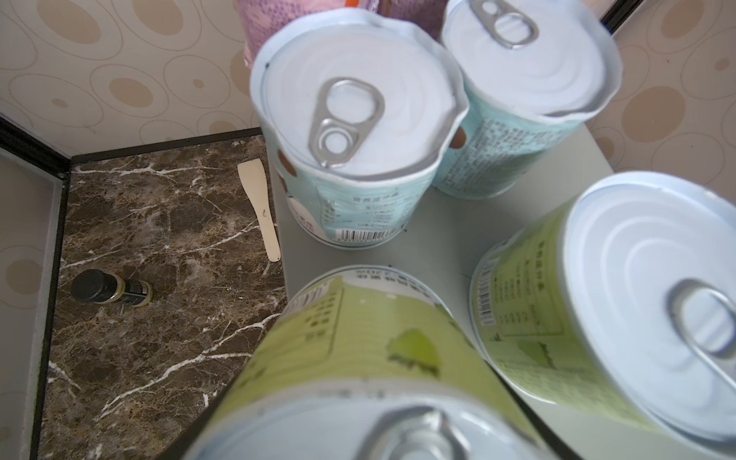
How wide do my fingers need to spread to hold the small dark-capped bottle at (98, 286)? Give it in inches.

1.5

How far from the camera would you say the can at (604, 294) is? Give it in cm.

7.4

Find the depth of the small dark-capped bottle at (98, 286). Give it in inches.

13.5

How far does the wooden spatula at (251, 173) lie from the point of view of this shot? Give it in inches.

20.9

